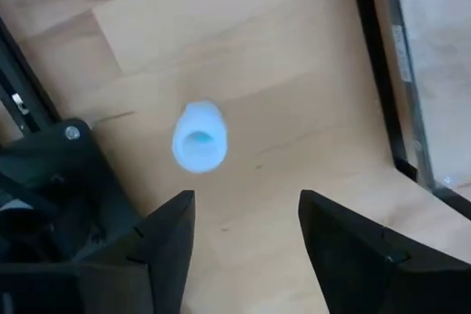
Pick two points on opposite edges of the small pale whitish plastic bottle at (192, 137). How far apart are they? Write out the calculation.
Real size ≈ 3.0 cm
Edge pixels: (173, 137), (226, 137)
Apparent size = 226 - 173 = 53 px
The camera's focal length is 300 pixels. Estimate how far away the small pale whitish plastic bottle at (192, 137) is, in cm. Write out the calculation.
Depth = focal length · real size / apparent size = 300 · 3.0 / 53 = 17.0 cm
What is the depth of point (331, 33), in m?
0.207
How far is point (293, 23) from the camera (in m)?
0.204
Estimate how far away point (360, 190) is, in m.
0.251
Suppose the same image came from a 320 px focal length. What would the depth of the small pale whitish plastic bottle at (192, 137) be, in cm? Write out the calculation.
Depth = focal length · real size / apparent size = 320 · 3.0 / 53 = 18.1 cm
